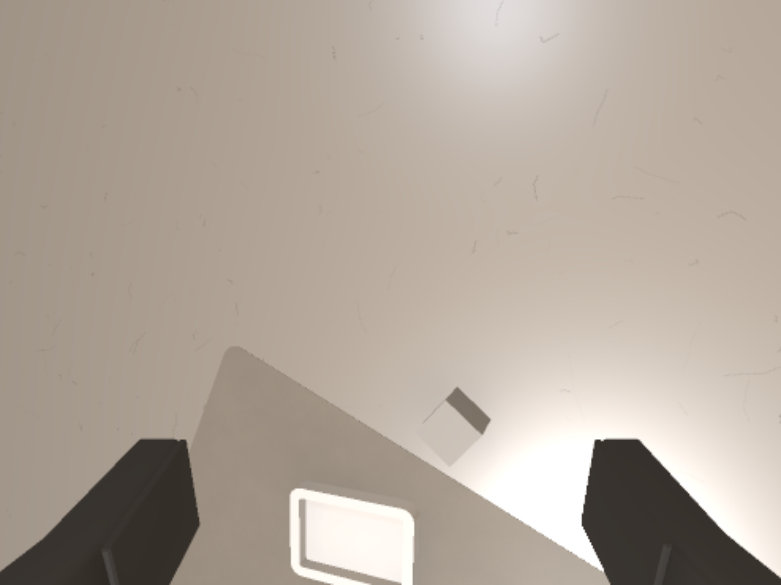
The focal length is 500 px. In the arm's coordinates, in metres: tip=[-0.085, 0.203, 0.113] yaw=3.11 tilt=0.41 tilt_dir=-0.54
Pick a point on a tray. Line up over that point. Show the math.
Tray: pixel (354, 539)
Going straight down, the gripper lands at: (510, 337)
Gap right in the picture ≈ -0.101 m
Gap up in the picture ≈ -0.151 m
Picture right, in the arm's axes = (cos(yaw), sin(yaw)) = (cos(3.11), sin(3.11)) = (-1.000, 0.032)
Picture up, in the arm's axes = (-sin(yaw), cos(yaw)) = (-0.032, -1.000)
Move = gap right · picture right + gap up · picture up = -0.101 · (-1.000, 0.032) + (-0.151) · (-0.032, -1.000) = (0.106, 0.148) m
Target = tip + move = (-0.085, 0.203) + (0.106, 0.148) = (0.021, 0.351) m
Length of the move = √(0.106² + 0.148²) = 0.182 m
Lined up before moving (within 0.02 m)? 0.182 ≥ 0.02, so no
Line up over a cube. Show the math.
Cube: pixel (452, 427)
Going straight down, the gripper lands at: (510, 337)
Gap right in the picture ≈ -0.026 m
Gap up in the picture ≈ -0.050 m
Picture right, in the arm's axes = (cos(yaw), sin(yaw)) = (cos(3.11), sin(3.11)) = (-1.000, 0.032)
Picture up, in the arm's axes = (-sin(yaw), cos(yaw)) = (-0.032, -1.000)
Move = gap right · picture right + gap up · picture up = -0.026 · (-1.000, 0.032) + (-0.050) · (-0.032, -1.000) = (0.028, 0.049) m
Target = tip + move = (-0.085, 0.203) + (0.028, 0.049) = (-0.057, 0.252) m
Length of the move = √(0.028² + 0.049²) = 0.056 m
Lined up before moving (within 0.02 m)? 0.056 ≥ 0.02, so no
